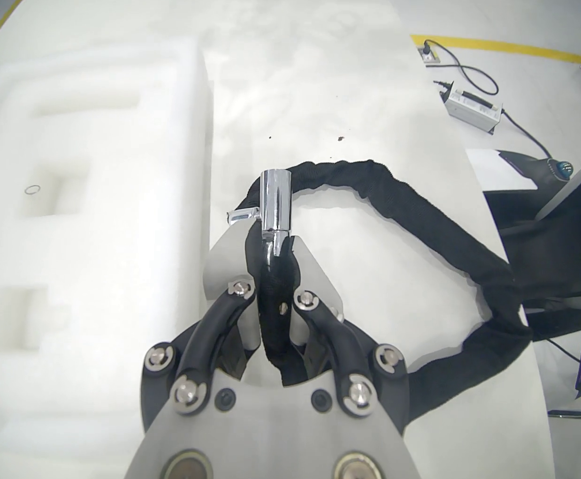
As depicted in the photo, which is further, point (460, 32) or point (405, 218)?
point (460, 32)

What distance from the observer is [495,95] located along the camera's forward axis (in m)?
1.087

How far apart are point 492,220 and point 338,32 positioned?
28.4 cm

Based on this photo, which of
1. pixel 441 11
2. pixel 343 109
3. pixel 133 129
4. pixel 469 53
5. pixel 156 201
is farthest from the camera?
pixel 441 11

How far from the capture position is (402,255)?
18.5 cm

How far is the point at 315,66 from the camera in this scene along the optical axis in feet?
0.831

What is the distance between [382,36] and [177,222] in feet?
1.138

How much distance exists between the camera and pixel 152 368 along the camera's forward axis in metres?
0.065

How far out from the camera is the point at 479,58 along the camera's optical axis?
118.2cm

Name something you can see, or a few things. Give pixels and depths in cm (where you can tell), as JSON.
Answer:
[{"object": "chrome lock cylinder", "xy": [275, 205], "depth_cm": 12.8}, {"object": "small ring", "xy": [33, 189]}]

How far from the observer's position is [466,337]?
0.552 feet

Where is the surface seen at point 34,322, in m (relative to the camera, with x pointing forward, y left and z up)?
(0.114, 0.153, -0.050)

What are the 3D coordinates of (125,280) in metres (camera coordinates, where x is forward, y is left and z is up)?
(0.123, 0.097, -0.024)

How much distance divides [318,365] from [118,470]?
0.119 meters

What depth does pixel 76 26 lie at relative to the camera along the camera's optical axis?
0.251 meters

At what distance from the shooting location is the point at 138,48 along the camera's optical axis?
0.184 metres

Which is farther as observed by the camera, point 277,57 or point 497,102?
point 497,102

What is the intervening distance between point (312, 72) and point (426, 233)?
212mm
